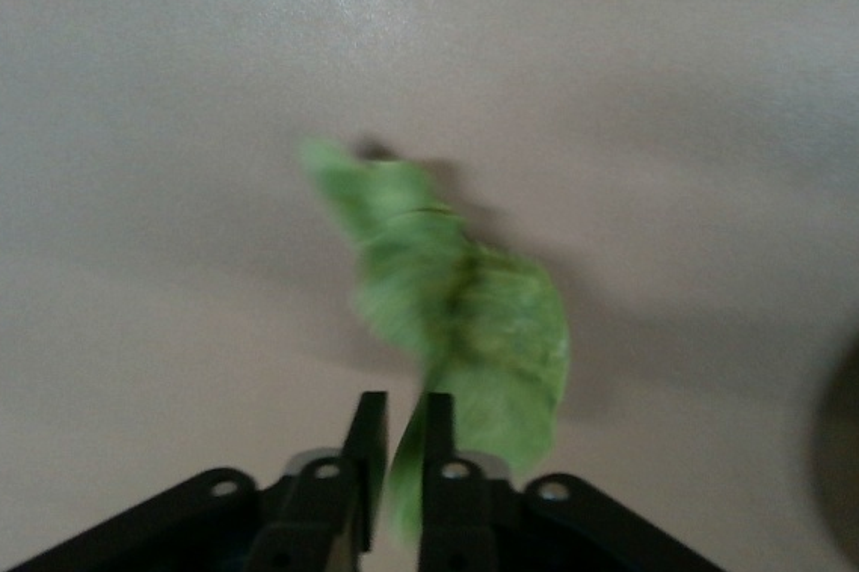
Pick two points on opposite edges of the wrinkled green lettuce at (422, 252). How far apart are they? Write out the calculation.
Real size ≈ 13.6 cm
Opposite edges: (351, 157), (553, 428)
Size in the image = √((553 − 351)² + (428 − 157)²) = 338 px
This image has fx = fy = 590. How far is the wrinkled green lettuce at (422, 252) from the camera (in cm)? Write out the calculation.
Depth = focal length × real size / size in the image = 590 × 13.6 / 338 = 23.7 cm
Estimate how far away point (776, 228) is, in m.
0.227
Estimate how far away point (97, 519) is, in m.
0.343
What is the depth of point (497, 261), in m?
0.240
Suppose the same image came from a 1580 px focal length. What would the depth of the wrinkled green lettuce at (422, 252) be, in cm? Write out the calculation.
Depth = focal length × real size / size in the image = 1580 × 13.6 / 338 = 63.6 cm
